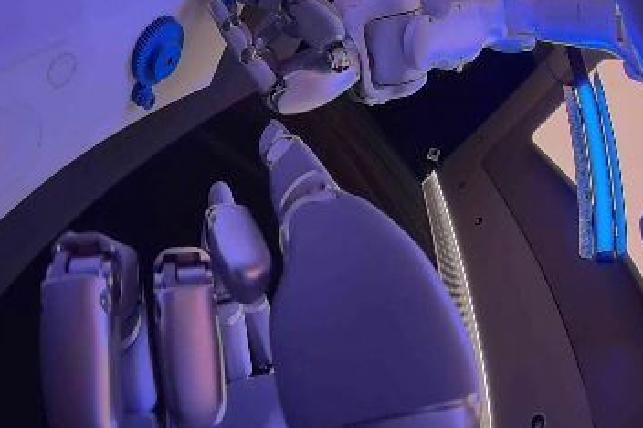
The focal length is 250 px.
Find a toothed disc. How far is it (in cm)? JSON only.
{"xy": [159, 46], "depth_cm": 19.1}
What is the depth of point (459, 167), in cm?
238.7
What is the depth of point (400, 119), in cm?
250.2
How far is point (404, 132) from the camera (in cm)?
257.5
